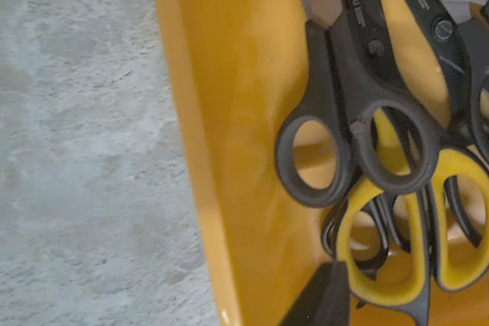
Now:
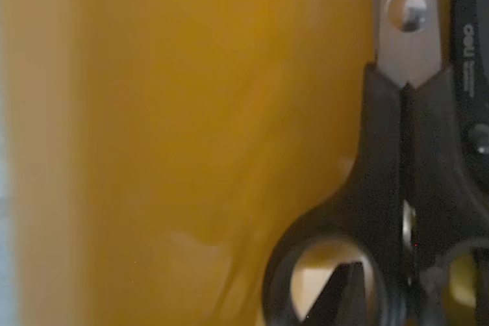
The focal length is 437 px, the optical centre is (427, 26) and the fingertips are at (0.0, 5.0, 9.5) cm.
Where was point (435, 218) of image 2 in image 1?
[353, 93]
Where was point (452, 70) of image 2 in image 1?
[348, 12]
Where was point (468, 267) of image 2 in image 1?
[386, 125]
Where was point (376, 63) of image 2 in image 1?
[311, 19]
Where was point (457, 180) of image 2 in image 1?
[360, 70]
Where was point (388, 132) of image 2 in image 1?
[320, 53]
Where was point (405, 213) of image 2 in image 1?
[338, 96]
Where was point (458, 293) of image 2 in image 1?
[384, 142]
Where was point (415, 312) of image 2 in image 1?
[355, 152]
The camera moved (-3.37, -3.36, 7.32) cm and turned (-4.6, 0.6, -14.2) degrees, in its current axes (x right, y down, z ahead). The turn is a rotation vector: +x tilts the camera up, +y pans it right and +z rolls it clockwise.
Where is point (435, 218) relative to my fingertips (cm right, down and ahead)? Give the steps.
Match in image 1: (353, 93)
Lens distortion: small
With the camera's turn undone = (353, 93) rotated by (4.6, -0.6, 14.2) degrees = (339, 37)
Shift in y = 37 - 218 = -181 px
Pixels from centre = 37 - 26 = 11 px
Depth = (focal length * move down - pixels from centre * move ahead) / shift = (437 * (-3.36) - 11 * 7.32) / (-181) = (-1468.32 - 80.52) / (-181) = -1548.84 / (-181) = 8.6 cm
Right of the camera: about 0.2 cm
Down from the camera: about 3.5 cm
Offset = (right, down, depth) - fingertips = (0.2, 3.5, 8.6) - (0.0, 5.0, 9.5) = (0.2, -1.5, -0.9) cm
Between the fingers? no
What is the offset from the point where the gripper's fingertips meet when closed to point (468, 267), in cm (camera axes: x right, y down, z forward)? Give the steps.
Match in image 1: (386, 125)
Lens distortion: small
With the camera's turn undone = (386, 125) rotated by (4.6, -0.6, 14.2) degrees = (364, 76)
Shift in y = 76 - 267 = -191 px
Pixels from centre = 76 - 26 = 50 px
Depth = (focal length * move down - pixels from centre * move ahead) / shift = (437 * (-3.36) - 50 * 7.32) / (-191) = (-1468.32 - 366) / (-191) = -1834.32 / (-191) = 9.6 cm
Right of the camera: about 0.9 cm
Down from the camera: about 4.9 cm
Offset = (right, down, depth) - fingertips = (0.9, 4.9, 9.6) - (0.0, 5.0, 9.5) = (0.9, -0.1, 0.1) cm
Between the fingers? yes
